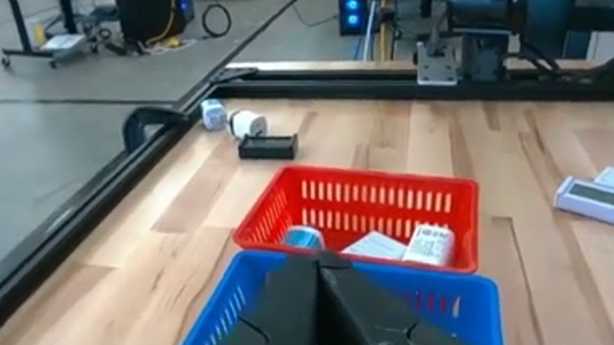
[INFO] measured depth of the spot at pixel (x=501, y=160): 21 inches
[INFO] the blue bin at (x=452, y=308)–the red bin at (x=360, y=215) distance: 5 inches
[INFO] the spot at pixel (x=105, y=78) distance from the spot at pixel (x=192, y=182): 126 inches
